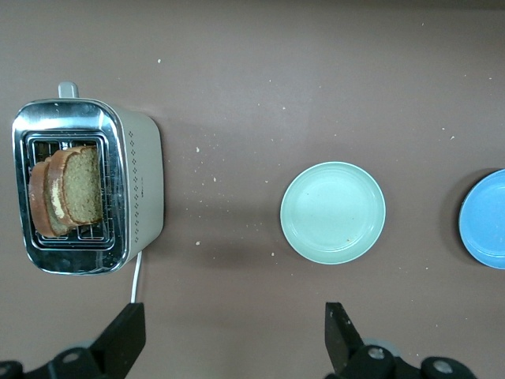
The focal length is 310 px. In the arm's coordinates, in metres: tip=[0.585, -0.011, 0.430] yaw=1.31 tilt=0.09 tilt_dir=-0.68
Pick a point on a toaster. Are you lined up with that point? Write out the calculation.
Toaster: pixel (50, 125)
Spot straight below the gripper: (257, 187)
Error right in the picture ≈ -0.273 m
Error up in the picture ≈ 0.114 m
Picture right, in the arm's axes = (cos(yaw), sin(yaw)) = (cos(1.31), sin(1.31)) = (0.258, 0.966)
Picture up, in the arm's axes = (-sin(yaw), cos(yaw)) = (-0.966, 0.258)
Move = error right × picture right + error up × picture up = -0.273 × (0.258, 0.966) + 0.114 × (-0.966, 0.258) = (-0.181, -0.234) m
Target = tip + move = (0.585, -0.011) + (-0.181, -0.234) = (0.404, -0.245) m
Distance to move = √((-0.181)² + (-0.234)²) = 0.296 m
Lined up (within 0.02 m)? 0.296 ≥ 0.02, so no
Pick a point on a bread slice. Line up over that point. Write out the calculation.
Bread slice: pixel (74, 173)
Spot straight below the gripper: (257, 187)
Error right in the picture ≈ -0.230 m
Error up in the picture ≈ 0.052 m
Picture right, in the arm's axes = (cos(yaw), sin(yaw)) = (cos(1.31), sin(1.31)) = (0.258, 0.966)
Picture up, in the arm's axes = (-sin(yaw), cos(yaw)) = (-0.966, 0.258)
Move = error right × picture right + error up × picture up = -0.230 × (0.258, 0.966) + 0.052 × (-0.966, 0.258) = (-0.110, -0.209) m
Target = tip + move = (0.585, -0.011) + (-0.110, -0.209) = (0.475, -0.220) m
Distance to move = √((-0.110)² + (-0.209)²) = 0.236 m
Lined up before the move (within 0.02 m)? 0.236 ≥ 0.02, so no
